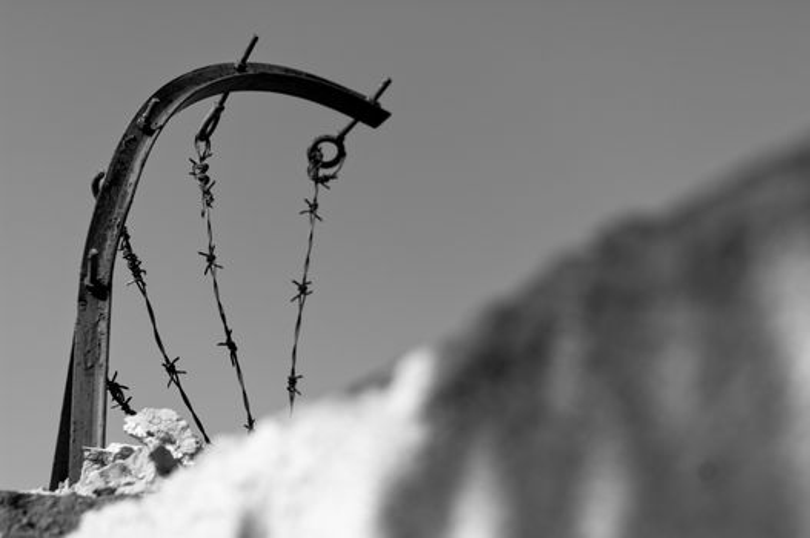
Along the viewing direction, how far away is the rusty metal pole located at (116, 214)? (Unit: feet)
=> 7.7 ft
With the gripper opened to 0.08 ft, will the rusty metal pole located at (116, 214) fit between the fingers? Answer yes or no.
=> no
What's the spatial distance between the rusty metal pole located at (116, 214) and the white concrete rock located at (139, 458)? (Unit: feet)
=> 2.1 ft
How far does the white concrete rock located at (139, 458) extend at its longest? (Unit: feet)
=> 0.5 ft
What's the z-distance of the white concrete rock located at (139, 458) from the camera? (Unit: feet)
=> 5.8 ft
